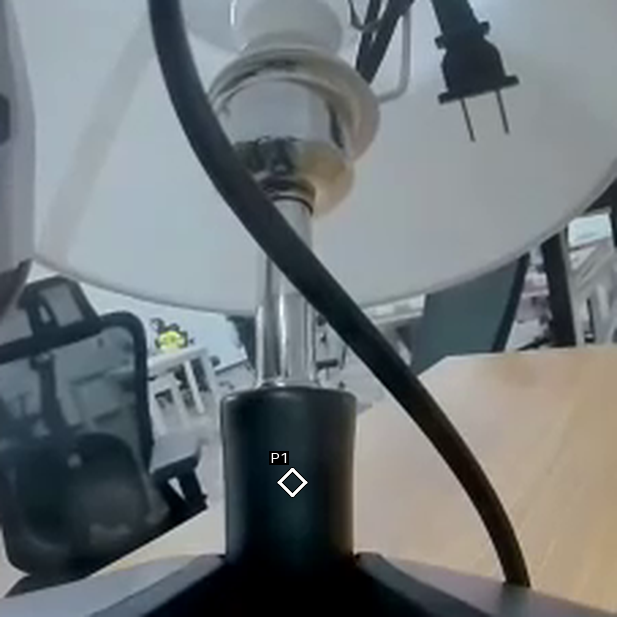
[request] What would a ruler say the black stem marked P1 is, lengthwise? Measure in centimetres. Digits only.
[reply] 4.6
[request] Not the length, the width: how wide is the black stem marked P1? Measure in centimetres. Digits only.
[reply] 3.1
